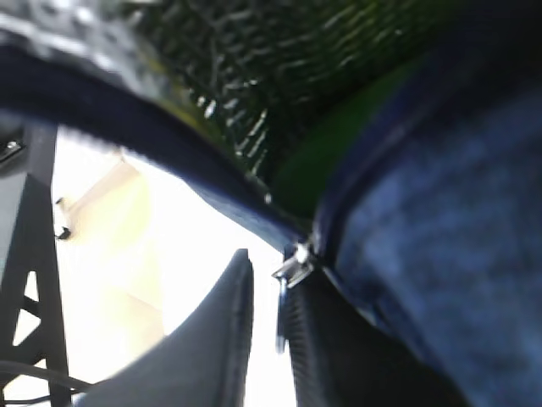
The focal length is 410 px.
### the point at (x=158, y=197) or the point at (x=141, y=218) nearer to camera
point at (x=158, y=197)

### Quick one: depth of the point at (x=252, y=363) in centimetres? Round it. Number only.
21

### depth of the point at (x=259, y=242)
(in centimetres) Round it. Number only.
24

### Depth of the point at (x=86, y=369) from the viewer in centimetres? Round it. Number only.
129

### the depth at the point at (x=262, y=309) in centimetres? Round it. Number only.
22

